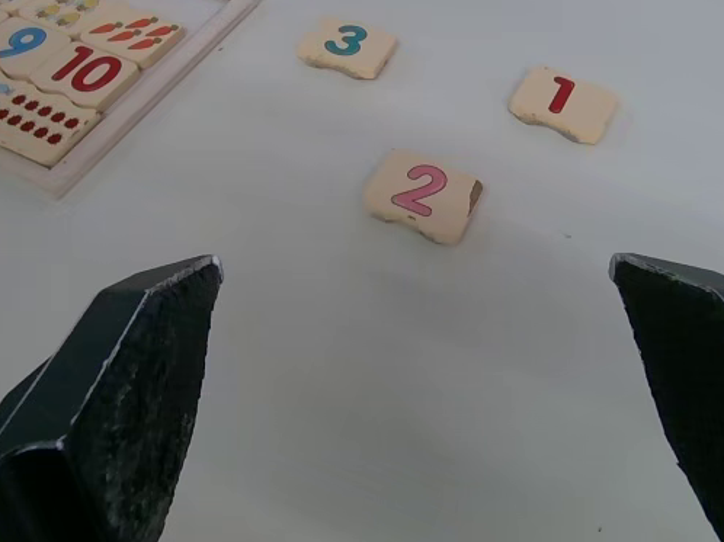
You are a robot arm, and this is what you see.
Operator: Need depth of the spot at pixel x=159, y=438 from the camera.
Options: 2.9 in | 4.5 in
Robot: 2.9 in
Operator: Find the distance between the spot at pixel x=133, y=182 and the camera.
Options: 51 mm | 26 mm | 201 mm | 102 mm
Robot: 201 mm
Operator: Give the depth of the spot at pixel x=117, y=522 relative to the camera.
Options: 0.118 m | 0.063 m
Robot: 0.063 m
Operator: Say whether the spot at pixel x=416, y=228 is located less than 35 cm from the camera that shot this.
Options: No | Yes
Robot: Yes
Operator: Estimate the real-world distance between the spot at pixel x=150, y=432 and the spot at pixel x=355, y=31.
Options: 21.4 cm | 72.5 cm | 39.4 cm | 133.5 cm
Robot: 21.4 cm
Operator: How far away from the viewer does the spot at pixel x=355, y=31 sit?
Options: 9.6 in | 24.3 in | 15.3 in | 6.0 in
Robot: 9.6 in
